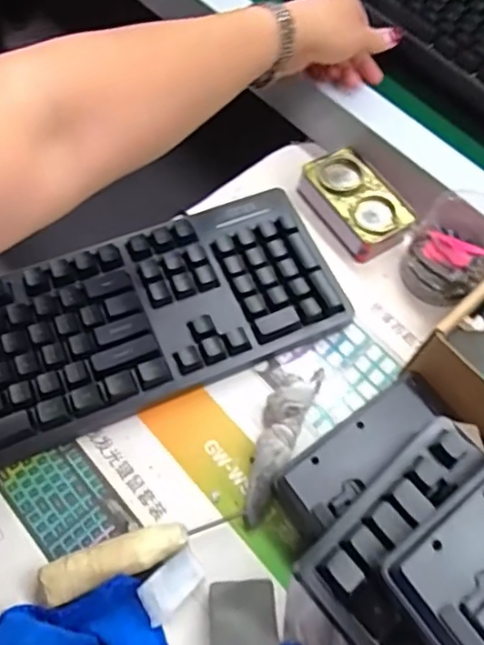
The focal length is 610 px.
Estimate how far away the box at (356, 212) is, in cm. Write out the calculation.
Opposite edges: (316, 158), (393, 246)
Real span ≈ 10.5 cm
Span in the image = √((393 − 316)² + (246 − 158)²) = 117 px
Distance = focal length × real span ÷ span in the image = 610 × 10.5 ÷ 117 = 54.7 cm
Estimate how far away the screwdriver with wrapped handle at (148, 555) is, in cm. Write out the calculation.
Opposite edges: (36, 595), (234, 515)
Real span ≈ 13.4 cm
Span in the image = √((234 − 36)² + (595 − 515)²) = 214 px
Distance = focal length × real span ÷ span in the image = 610 × 13.4 ÷ 214 = 38.2 cm
